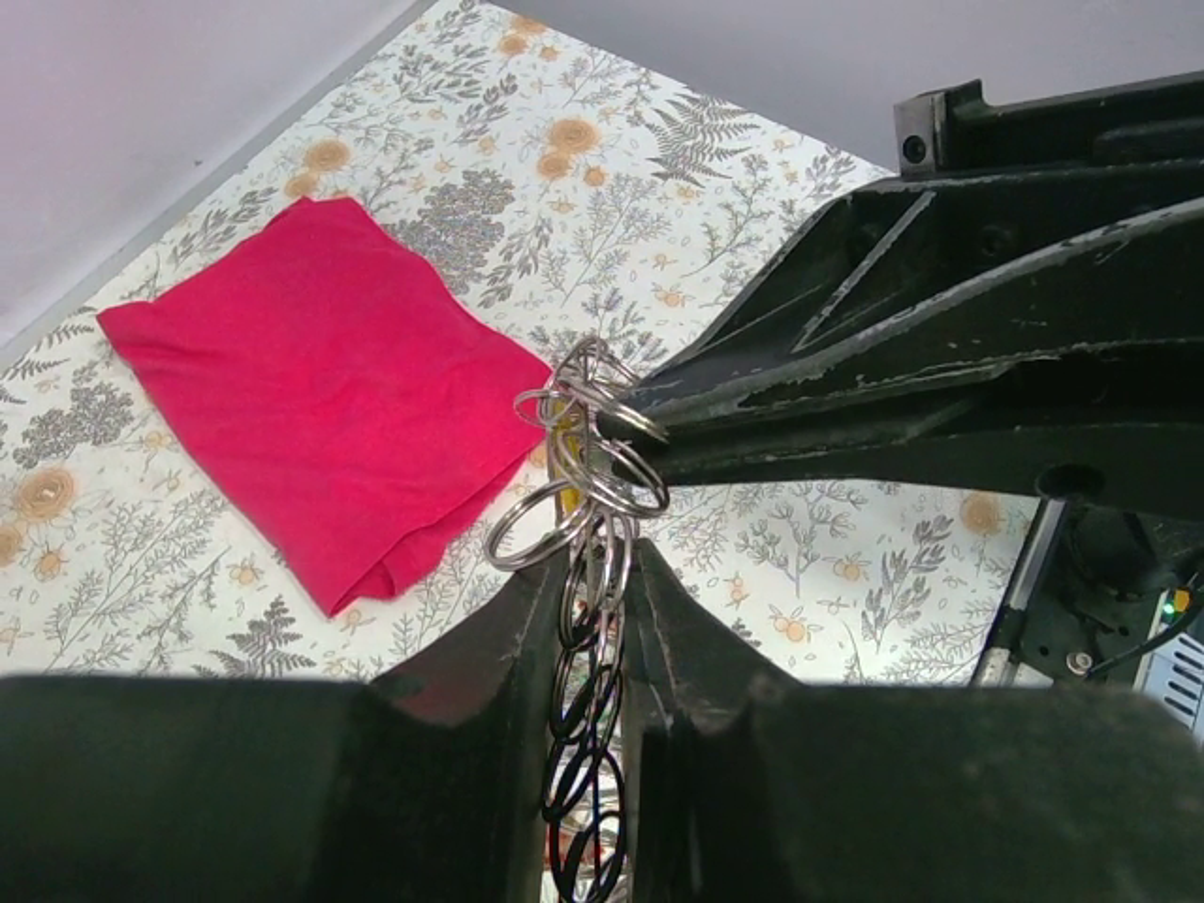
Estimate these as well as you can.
Prompt: Give me the direct distance from the flowered table seen at (828, 567) to the red cloth seen at (330, 377). Report lengths in meters. No need to be exact.
Response: ~0.38 m.

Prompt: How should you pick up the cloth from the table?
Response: Pinch it gently by an edge or corner and lift slowly so it doesn't drag or snag.

Prompt: Does the red cloth seen at (330, 377) fit in 0.1 m of space side to side?
Response: No.

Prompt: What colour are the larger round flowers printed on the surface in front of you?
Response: They are a pale orange.

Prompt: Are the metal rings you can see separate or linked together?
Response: They are linked together in a hanging chain.

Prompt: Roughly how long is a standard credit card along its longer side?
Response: It is about 8.6 centimetres long.

